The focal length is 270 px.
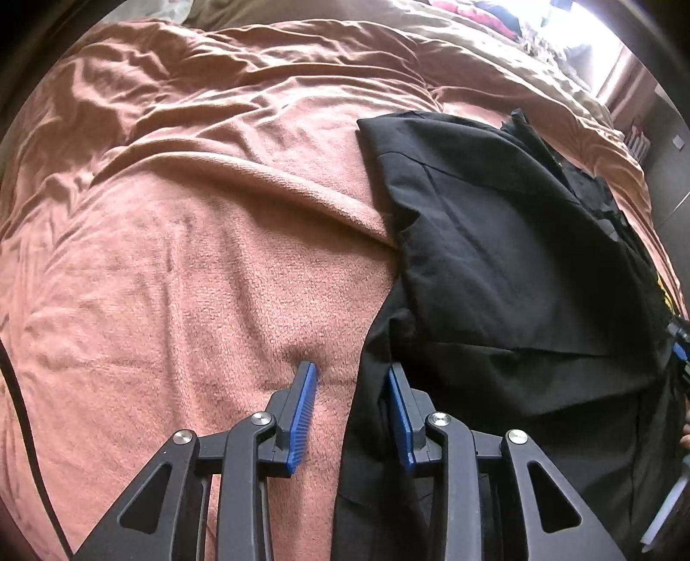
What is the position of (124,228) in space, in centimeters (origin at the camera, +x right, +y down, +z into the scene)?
(-15.8, -5.0, 13.4)

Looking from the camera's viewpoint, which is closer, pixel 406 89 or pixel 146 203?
pixel 146 203

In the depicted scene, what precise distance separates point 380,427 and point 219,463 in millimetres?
63

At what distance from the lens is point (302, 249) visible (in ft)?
0.470

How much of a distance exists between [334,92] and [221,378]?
320 millimetres

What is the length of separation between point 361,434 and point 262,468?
4.9cm

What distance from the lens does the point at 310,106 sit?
0.224 meters

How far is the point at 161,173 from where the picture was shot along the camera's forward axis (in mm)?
161

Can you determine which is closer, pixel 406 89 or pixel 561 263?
pixel 561 263

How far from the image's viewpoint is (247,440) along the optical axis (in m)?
0.066

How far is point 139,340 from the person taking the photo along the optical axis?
0.106 m

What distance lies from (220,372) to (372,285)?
8.8 cm

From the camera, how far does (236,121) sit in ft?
0.636

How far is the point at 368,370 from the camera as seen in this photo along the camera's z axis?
109 mm

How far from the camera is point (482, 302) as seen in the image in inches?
4.67

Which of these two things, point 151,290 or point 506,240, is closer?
point 151,290

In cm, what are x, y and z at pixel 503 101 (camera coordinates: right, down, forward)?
(28.3, -35.5, 31.2)

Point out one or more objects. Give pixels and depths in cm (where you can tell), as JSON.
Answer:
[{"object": "beige duvet", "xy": [388, 39]}, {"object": "black cable", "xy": [22, 412]}, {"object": "rust-coloured bedspread", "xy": [194, 241], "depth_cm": 13.7}, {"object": "large black jacket", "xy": [509, 268], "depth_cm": 13.6}]
